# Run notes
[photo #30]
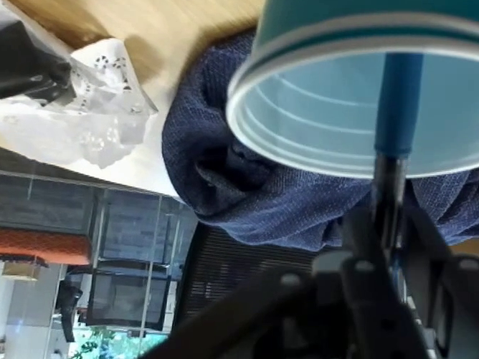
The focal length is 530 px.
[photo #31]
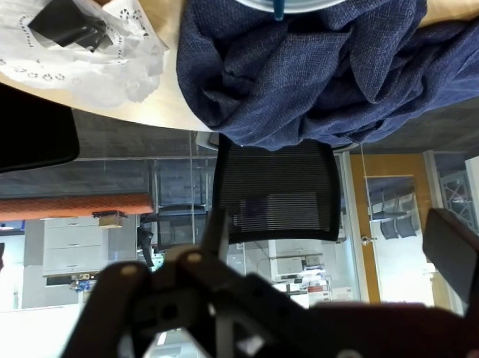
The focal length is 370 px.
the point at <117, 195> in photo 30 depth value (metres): 3.67
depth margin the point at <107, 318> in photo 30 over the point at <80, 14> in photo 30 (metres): 3.44
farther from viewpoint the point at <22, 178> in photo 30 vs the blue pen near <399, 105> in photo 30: point at <22, 178> in photo 30
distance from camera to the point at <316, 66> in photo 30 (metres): 0.19
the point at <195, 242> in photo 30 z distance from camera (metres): 1.15
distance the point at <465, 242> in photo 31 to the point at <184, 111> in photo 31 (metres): 0.53
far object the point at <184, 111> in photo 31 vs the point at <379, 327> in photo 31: point at <184, 111> in photo 31
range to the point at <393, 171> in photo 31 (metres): 4.21
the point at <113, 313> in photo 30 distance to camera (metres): 3.77
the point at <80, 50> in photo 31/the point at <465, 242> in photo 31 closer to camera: point at <465, 242> in photo 31
